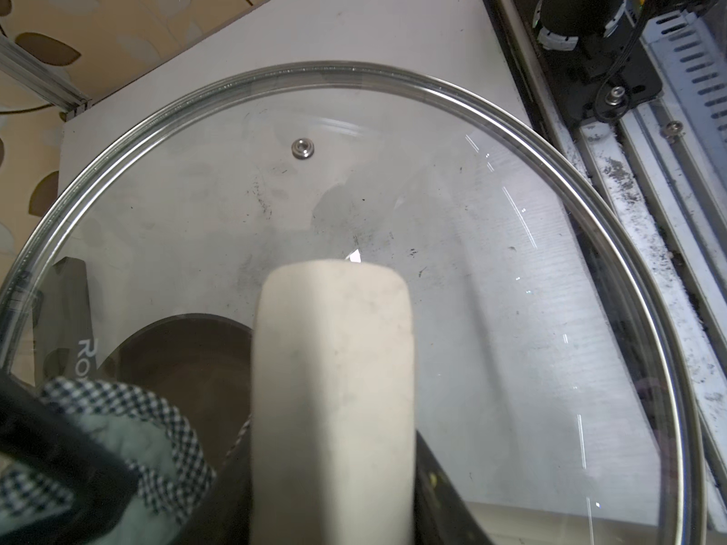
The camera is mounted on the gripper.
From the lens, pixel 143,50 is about 511 mm away.
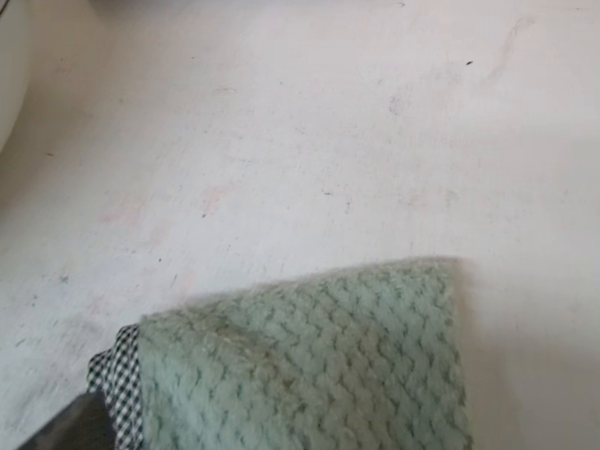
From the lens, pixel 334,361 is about 187 mm away.
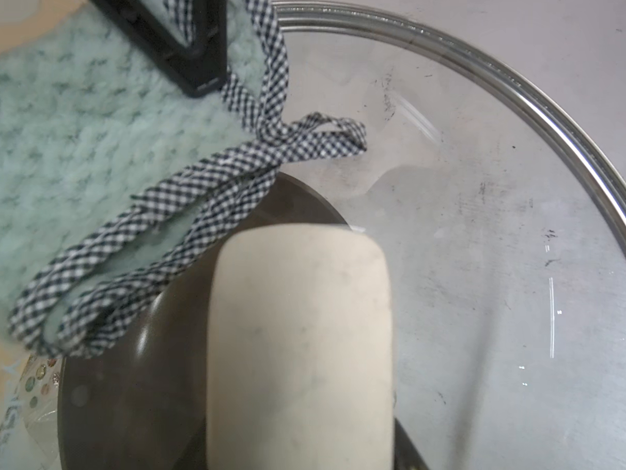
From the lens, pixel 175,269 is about 106 mm away.
